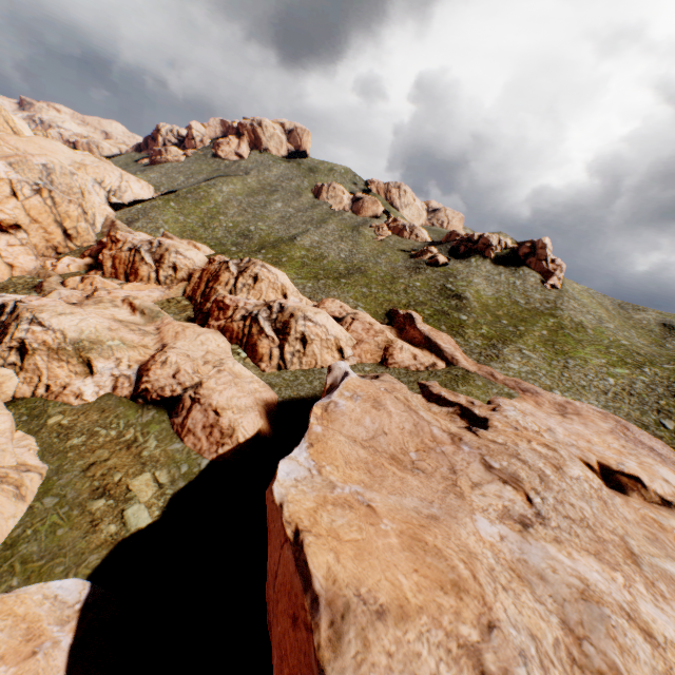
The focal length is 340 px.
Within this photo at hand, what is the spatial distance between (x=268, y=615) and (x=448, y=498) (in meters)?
10.0

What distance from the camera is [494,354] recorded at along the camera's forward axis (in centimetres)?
4491

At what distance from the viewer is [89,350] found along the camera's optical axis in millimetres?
32438

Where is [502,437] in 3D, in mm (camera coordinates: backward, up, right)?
(-23438, -6921, 11462)

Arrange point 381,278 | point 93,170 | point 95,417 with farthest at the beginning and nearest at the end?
1. point 93,170
2. point 381,278
3. point 95,417

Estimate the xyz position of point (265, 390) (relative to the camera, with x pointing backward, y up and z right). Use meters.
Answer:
(-33.72, -5.32, -7.22)

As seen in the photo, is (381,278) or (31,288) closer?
(31,288)

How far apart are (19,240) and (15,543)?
55.0 meters

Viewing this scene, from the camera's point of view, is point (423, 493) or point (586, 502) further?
point (586, 502)

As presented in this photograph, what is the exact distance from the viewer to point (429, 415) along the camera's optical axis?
81.1 feet

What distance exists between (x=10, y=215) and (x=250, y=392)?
176 feet

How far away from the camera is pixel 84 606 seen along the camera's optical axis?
54.4ft

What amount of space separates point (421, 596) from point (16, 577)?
21510 millimetres

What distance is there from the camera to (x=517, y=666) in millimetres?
10125

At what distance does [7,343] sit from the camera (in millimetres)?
30188

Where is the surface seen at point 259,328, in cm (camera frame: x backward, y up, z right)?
(-3969, 105, -912)

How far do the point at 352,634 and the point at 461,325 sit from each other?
47859 mm

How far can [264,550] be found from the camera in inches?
806

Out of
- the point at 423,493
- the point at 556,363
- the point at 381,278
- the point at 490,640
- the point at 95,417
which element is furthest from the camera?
the point at 381,278

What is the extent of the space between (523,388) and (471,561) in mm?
29330

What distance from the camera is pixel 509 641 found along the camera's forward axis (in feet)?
35.1

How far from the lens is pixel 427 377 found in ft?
129

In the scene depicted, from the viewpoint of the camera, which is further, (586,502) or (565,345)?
(565,345)
